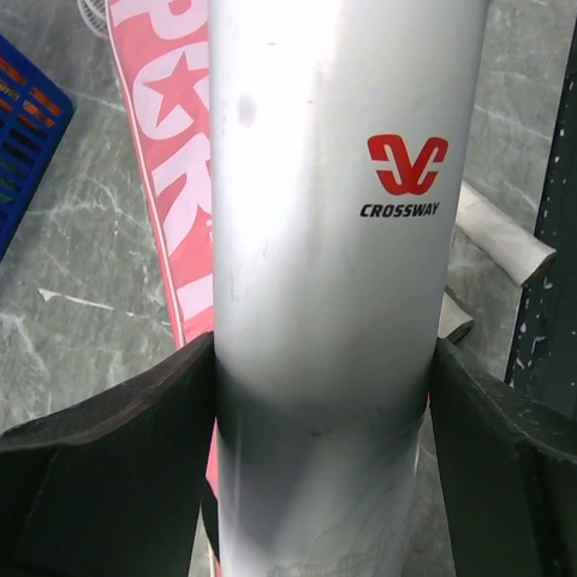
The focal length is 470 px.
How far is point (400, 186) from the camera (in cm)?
9.7
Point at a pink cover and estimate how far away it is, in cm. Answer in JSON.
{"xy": [159, 36], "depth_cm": 43.4}
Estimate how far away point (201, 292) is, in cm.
36.8
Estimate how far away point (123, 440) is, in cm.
7.8
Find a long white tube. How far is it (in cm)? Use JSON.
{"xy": [343, 96], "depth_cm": 8.9}
